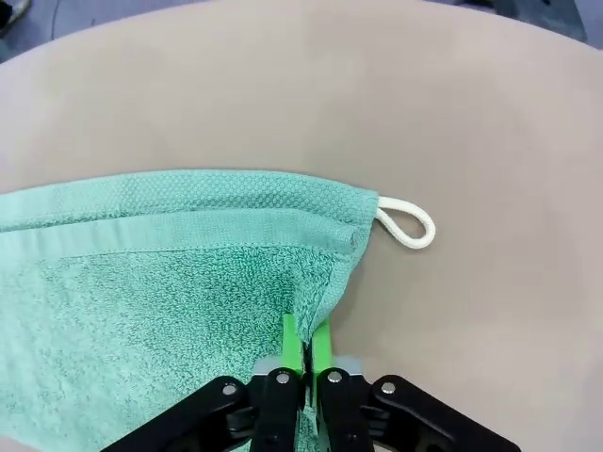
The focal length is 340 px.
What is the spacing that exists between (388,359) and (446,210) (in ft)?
0.263

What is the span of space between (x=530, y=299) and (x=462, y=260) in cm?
5.2

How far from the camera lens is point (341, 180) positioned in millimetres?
155

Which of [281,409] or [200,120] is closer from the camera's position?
[281,409]

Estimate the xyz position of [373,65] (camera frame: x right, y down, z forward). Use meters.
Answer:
(0.034, -0.081, 0.149)

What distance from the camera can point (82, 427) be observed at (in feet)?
0.496

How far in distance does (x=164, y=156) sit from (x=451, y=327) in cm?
17.0

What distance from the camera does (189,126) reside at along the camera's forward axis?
0.157 meters

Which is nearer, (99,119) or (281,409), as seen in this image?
(281,409)

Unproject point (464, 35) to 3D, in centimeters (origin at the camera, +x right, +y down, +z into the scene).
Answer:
(8.5, -10.5, 14.4)

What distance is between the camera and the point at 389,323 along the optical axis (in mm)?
162

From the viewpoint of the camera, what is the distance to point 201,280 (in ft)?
0.473

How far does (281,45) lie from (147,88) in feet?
0.240

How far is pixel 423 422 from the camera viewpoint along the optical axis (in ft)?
0.253

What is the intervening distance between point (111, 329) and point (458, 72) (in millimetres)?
217

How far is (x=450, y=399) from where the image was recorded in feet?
0.540

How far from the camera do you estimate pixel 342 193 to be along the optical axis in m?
0.138

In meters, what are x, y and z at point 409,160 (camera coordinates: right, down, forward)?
(0.050, -0.035, 0.153)

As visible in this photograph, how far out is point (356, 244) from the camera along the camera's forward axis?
0.457 feet
